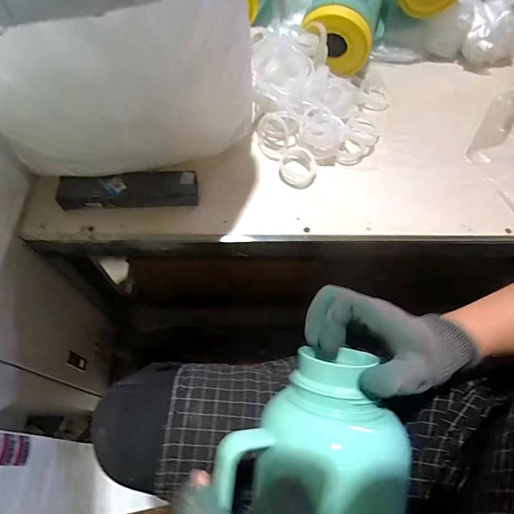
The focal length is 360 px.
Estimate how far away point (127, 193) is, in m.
0.519
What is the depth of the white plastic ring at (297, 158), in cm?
59.4
